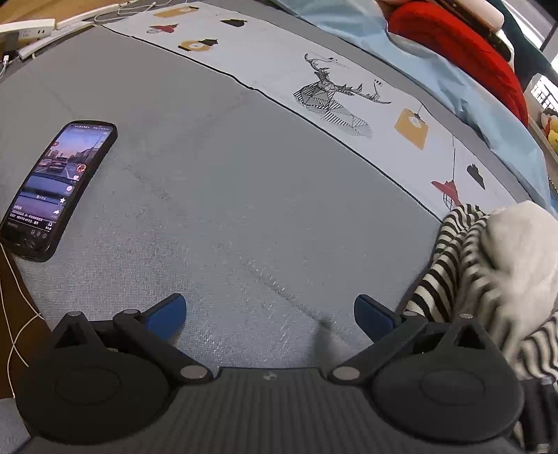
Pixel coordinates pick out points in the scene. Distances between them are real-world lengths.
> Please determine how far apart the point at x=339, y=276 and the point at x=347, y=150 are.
approximately 17.7 centimeters
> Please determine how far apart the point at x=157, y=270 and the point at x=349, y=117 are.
approximately 33.9 centimeters
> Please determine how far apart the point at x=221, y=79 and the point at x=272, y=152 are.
approximately 16.9 centimeters
